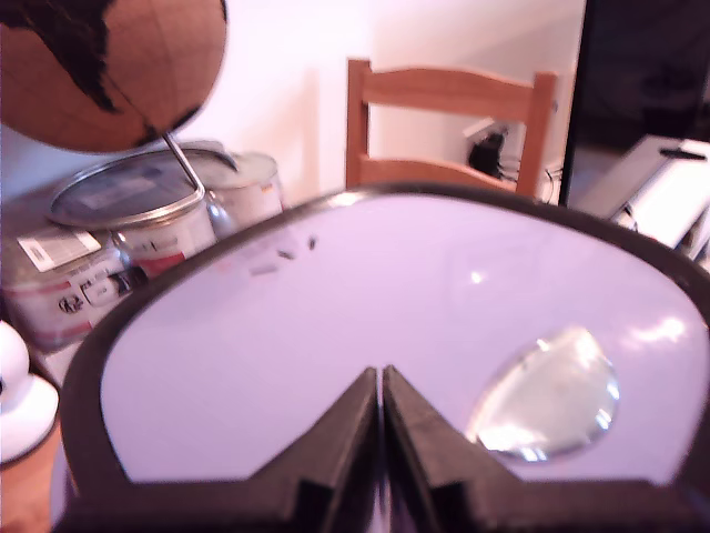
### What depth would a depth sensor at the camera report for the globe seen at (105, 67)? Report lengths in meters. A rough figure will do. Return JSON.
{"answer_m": 0.41}

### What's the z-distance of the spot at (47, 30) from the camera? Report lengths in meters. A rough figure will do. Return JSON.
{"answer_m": 0.37}

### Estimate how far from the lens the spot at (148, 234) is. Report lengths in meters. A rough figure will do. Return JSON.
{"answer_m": 0.50}

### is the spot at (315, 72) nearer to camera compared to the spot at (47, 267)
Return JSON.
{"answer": false}

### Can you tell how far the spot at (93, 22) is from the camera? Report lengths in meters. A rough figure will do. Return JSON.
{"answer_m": 0.38}

